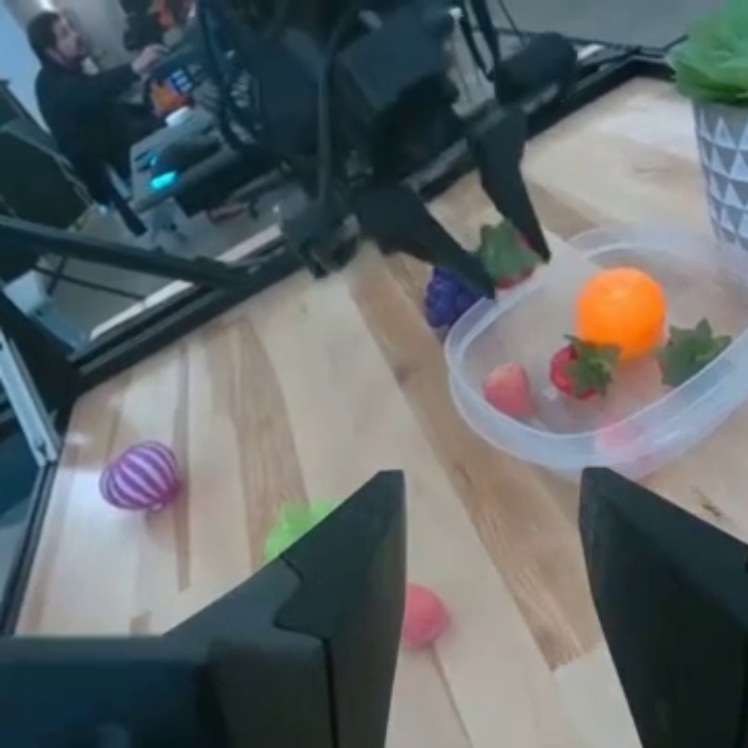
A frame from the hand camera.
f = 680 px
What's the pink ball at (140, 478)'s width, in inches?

2.1 inches

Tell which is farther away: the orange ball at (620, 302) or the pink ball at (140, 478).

The pink ball

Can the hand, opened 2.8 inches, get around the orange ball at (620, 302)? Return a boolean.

True

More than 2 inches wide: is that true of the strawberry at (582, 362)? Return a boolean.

False

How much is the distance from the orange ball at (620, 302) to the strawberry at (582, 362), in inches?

1.6 inches

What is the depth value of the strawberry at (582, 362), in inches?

15.4 inches

